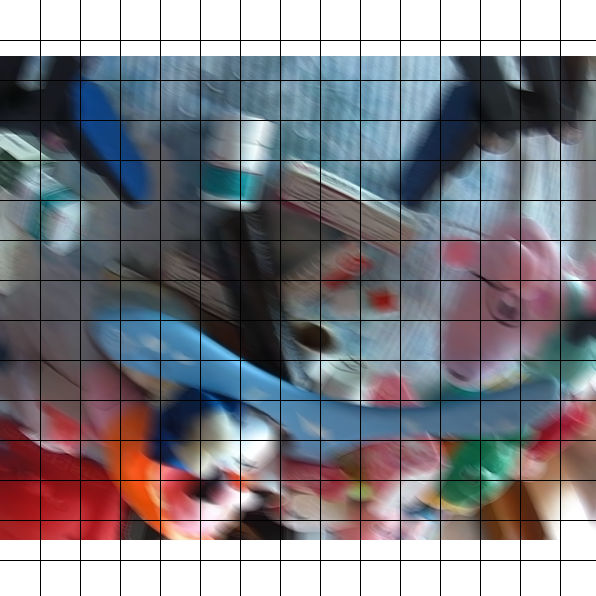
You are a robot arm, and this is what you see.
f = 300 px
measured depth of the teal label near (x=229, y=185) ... 16.9 cm
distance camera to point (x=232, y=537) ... 35.7 cm
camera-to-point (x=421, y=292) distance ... 25.1 cm
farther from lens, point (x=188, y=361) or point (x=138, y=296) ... Point (x=138, y=296)
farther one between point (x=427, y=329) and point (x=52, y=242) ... Point (x=427, y=329)
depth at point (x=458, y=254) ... 17.4 cm
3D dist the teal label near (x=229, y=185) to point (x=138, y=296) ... 9.7 cm
